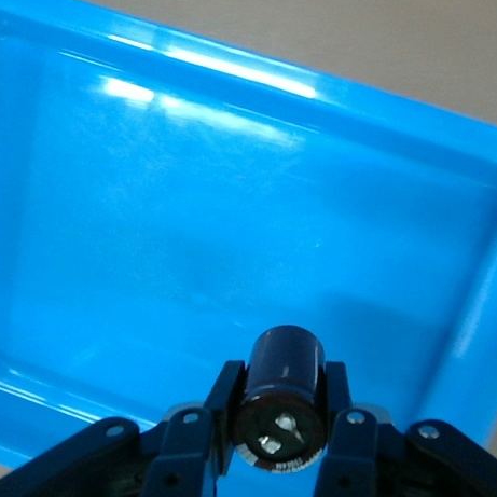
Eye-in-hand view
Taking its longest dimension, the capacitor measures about 5.1 centimetres.
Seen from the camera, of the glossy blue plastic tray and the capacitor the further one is the glossy blue plastic tray.
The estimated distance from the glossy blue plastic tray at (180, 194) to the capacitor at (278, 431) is 14.4 centimetres.
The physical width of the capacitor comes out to 2.3 centimetres.
